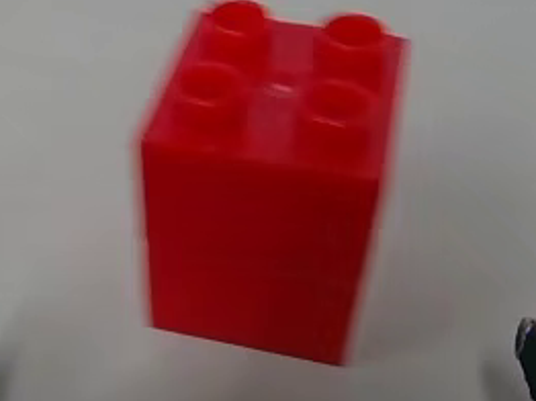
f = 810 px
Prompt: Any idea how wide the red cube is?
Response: The width across the red cube works out to 1.1 inches.

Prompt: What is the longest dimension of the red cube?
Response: At full length, the red cube measures close to 1.7 inches.

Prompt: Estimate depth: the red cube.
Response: The red cube has a depth from the camera of 3.7 inches.

